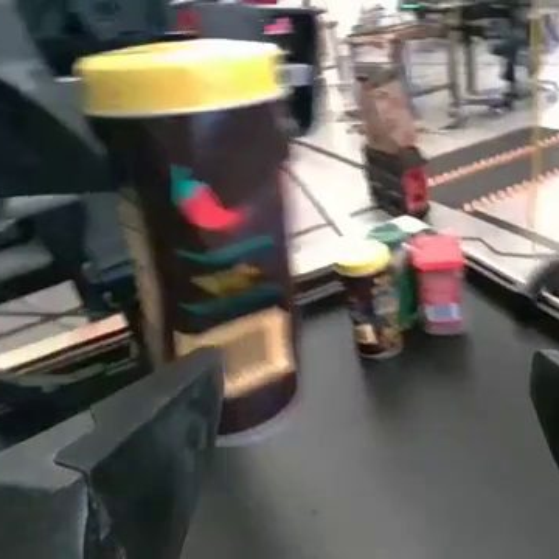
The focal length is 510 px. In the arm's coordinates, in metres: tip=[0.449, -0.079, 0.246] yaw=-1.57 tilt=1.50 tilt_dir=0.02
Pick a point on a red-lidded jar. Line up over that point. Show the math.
Red-lidded jar: at (437, 283)
Spot straight below the gripper: below the image
Error right in the image: about 0.058 m
Error up in the image: about 0.365 m
Image right, in the arm's axes = (cos(yaw), sin(yaw)) = (cos(-1.57), sin(-1.57)) = (0.001, -1.000)
Image up, in the arm's axes = (-sin(yaw), cos(yaw)) = (1.000, 0.001)
Move = error right * image right + error up * image up = 0.058 * (0.001, -1.000) + 0.365 * (1.000, 0.001) = (0.365, -0.058) m
Goal = tip + move = (0.449, -0.079) + (0.365, -0.058) = (0.814, -0.137) m
Distance to move = sqrt(0.365^2 + (-0.058)^2) = 0.370 m
Already lined up (within 0.02 m)? 0.370 >= 0.02, so no
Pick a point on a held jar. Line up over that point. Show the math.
Held jar: at (202, 233)
Spot straight below the gripper: below the image
Error right in the image: about -0.041 m
Error up in the image: about 0.032 m
Image right, in the arm's axes = (cos(yaw), sin(yaw)) = (cos(-1.57), sin(-1.57)) = (0.001, -1.000)
Image up, in the arm's axes = (-sin(yaw), cos(yaw)) = (1.000, 0.001)
Move = error right * image right + error up * image up = -0.041 * (0.001, -1.000) + 0.032 * (1.000, 0.001) = (0.032, 0.041) m
Goal = tip + move = (0.449, -0.079) + (0.032, 0.041) = (0.481, -0.038) m
Distance to move = sqrt(0.032^2 + 0.041^2) = 0.052 m
Already lined up (within 0.02 m)? 0.052 >= 0.02, so no
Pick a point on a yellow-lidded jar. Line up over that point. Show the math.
Yellow-lidded jar: at (370, 298)
Spot straight below the gripper: below the image
Error right in the image: about -0.009 m
Error up in the image: about 0.345 m
Image right, in the arm's axes = (cos(yaw), sin(yaw)) = (cos(-1.57), sin(-1.57)) = (0.001, -1.000)
Image up, in the arm's axes = (-sin(yaw), cos(yaw)) = (1.000, 0.001)
Move = error right * image right + error up * image up = -0.009 * (0.001, -1.000) + 0.345 * (1.000, 0.001) = (0.345, 0.009) m
Goal = tip + move = (0.449, -0.079) + (0.345, 0.009) = (0.794, -0.070) m
Distance to move = sqrt(0.345^2 + 0.009^2) = 0.345 m
Already lined up (within 0.02 m)? 0.345 >= 0.02, so no
